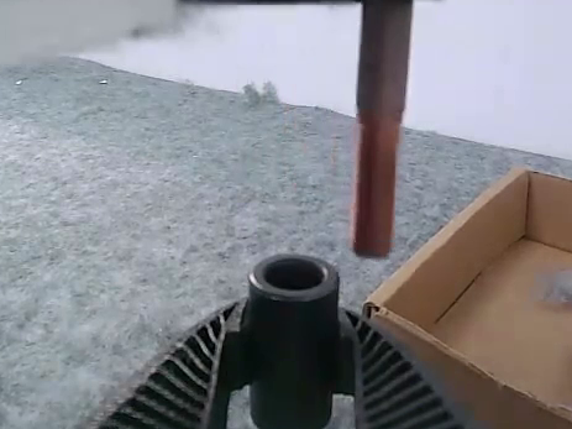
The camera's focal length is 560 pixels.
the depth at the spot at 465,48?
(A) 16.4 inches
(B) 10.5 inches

A

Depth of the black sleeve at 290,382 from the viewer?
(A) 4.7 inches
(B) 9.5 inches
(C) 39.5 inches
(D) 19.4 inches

A

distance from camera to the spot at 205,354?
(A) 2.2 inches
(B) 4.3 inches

B

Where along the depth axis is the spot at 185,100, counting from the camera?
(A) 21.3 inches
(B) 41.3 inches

A

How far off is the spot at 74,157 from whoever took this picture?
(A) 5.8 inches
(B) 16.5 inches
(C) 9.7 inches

B

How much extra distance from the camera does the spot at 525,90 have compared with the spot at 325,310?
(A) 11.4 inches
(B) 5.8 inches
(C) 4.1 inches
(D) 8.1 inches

A

